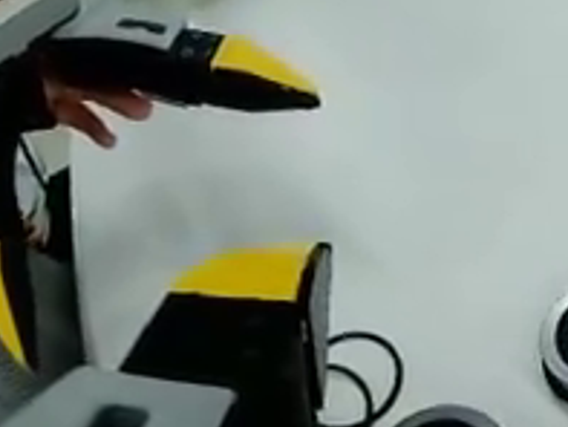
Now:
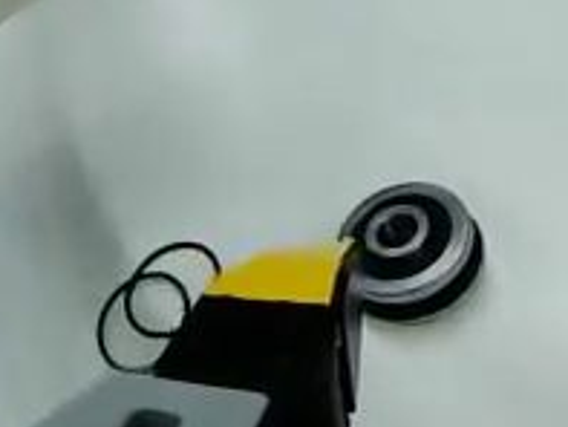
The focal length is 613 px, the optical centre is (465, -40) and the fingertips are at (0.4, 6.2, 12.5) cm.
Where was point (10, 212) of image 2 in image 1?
[120, 275]
